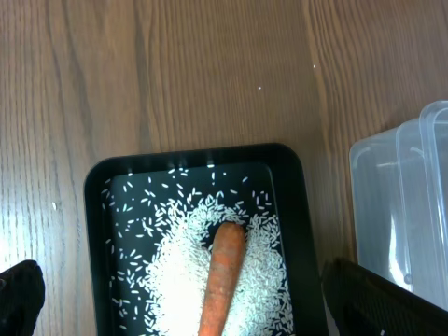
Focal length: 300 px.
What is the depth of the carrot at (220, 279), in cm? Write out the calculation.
Physical size ≈ 2.6 cm
Edges: (208, 277), (236, 282)
Size in the image = √((236 − 208)² + (282 − 277)²) = 28 px
Depth = focal length × physical size ÷ size in the image = 300 × 2.6 ÷ 28 = 27.9 cm
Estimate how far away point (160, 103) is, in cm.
29.7
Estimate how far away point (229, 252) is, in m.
0.26
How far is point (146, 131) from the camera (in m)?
0.29
